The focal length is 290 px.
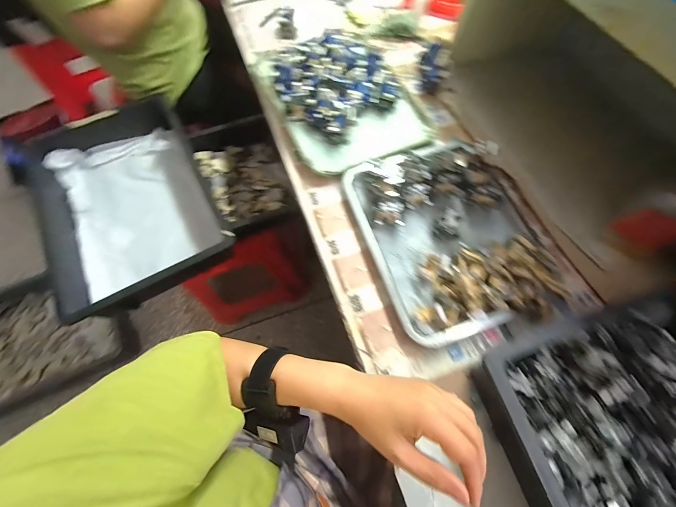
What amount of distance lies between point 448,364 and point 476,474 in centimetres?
19.1

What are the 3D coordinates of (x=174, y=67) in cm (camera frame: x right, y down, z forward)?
(-44.8, -51.1, 78.5)

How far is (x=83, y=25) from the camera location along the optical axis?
1.954 feet

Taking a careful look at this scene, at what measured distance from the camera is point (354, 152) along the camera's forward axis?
53.5 cm

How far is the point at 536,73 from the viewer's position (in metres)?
0.559

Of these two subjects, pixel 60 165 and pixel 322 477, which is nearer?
pixel 322 477

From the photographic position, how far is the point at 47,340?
107.1 centimetres

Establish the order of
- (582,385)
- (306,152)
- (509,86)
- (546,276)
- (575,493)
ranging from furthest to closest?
(509,86) > (306,152) > (546,276) > (582,385) > (575,493)

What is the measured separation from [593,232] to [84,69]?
5.984 feet

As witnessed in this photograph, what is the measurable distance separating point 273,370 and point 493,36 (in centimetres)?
69.1

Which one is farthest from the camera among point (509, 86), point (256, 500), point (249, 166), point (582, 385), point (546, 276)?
point (249, 166)

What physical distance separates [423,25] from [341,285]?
61.9 centimetres

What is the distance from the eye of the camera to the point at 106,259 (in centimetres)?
58.8

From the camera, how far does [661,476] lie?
29.1cm

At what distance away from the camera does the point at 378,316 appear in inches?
16.44

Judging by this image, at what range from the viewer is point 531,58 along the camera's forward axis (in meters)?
0.553

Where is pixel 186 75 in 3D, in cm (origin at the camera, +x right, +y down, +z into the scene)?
(-42.7, -50.2, 80.7)

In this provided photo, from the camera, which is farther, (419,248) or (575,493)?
(419,248)

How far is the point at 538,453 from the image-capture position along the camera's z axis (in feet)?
0.932

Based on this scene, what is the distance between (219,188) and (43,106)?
1.319 meters

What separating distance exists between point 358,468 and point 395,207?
1.492ft

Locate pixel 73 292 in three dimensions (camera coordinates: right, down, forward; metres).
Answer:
(-0.472, 0.069, 0.512)

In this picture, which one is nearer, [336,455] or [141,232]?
[336,455]
